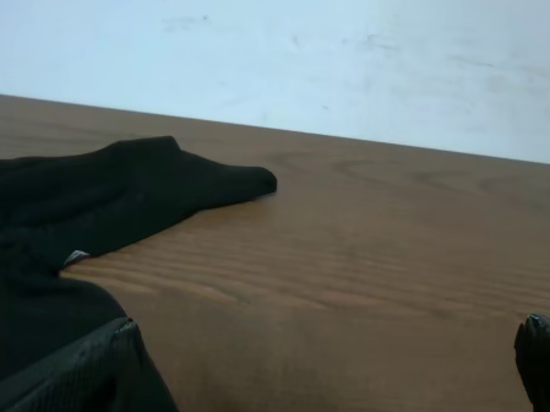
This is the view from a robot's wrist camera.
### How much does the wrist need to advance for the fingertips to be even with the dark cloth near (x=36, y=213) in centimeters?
Approximately 22.0 cm

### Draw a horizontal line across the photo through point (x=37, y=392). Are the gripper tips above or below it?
Above

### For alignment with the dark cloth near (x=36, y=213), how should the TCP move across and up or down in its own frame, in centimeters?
24.8 cm to the left; 8.7 cm down

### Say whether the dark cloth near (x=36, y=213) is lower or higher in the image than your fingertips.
Higher

